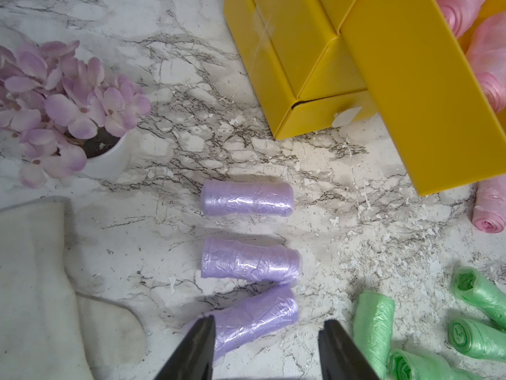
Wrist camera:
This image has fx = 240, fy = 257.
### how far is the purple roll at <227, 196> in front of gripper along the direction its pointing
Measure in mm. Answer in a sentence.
Projected onto the approach axis, the distance from the fingertips to the purple roll at <227, 196> comes to 156 millimetres.

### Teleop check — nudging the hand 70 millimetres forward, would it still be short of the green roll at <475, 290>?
yes

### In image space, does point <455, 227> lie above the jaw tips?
Yes.

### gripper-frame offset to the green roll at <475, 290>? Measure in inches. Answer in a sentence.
The TCP reaches the green roll at <475, 290> after a tool-frame translation of 10.6 inches to the right, 6.0 inches down and 6.1 inches forward.

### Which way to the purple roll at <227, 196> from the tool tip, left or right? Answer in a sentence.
To reach the purple roll at <227, 196>, the hand has to go left.

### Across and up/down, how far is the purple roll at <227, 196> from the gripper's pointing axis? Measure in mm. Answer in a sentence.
To line the gripper up with the purple roll at <227, 196> in its own frame, it should move 39 millimetres to the left and 27 millimetres down.

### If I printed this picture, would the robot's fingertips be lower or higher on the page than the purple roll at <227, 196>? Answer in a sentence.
The robot's fingertips are lower in the picture.

